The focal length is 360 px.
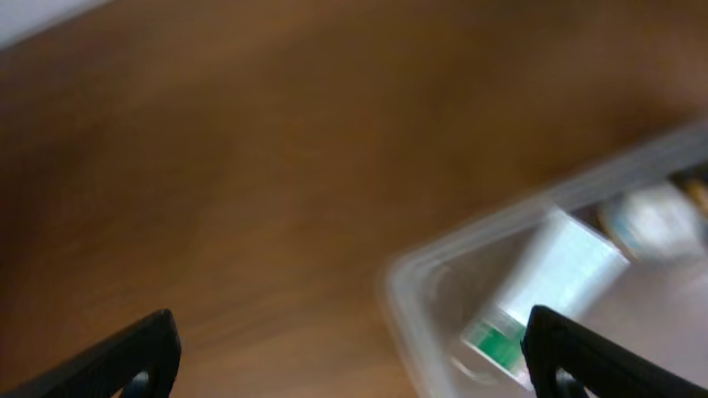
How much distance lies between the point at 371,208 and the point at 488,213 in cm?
10.6

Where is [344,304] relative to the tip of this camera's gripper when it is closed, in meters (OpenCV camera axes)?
(-0.009, 0.062, 0.234)

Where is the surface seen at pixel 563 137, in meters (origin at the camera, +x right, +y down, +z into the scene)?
(0.186, -0.056, 0.319)

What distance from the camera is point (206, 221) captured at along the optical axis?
369 mm

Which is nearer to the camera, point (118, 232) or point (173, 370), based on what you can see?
point (173, 370)

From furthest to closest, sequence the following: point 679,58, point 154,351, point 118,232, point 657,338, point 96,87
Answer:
point 96,87, point 118,232, point 679,58, point 657,338, point 154,351

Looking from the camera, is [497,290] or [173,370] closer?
[173,370]

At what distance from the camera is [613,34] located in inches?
12.87

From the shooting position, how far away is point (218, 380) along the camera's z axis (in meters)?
0.338

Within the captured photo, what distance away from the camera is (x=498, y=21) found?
1.146 ft

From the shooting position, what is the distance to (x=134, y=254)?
377 mm

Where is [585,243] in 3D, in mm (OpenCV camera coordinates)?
(176, 33, 272)

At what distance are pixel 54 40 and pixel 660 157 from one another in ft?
2.222

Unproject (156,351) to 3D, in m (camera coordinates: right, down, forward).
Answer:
(-0.047, 0.036, 0.085)

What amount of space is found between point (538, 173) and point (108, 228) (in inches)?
17.35

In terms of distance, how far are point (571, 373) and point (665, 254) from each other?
297 millimetres

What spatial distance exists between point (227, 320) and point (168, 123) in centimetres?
22.4

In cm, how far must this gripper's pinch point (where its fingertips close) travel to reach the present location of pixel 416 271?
23.7

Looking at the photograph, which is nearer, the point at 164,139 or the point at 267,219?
the point at 267,219

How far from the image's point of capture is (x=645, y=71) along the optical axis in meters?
0.316

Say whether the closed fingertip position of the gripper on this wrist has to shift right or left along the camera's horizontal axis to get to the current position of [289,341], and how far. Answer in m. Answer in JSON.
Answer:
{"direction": "left", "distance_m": 0.061}

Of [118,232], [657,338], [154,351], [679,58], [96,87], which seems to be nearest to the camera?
[154,351]

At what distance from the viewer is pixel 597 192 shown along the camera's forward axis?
30.6 centimetres

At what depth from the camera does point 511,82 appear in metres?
0.337

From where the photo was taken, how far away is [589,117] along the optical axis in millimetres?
318

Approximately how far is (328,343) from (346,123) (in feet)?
0.690

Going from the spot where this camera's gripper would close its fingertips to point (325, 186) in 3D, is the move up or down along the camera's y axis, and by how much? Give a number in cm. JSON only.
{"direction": "up", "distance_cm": 4.7}
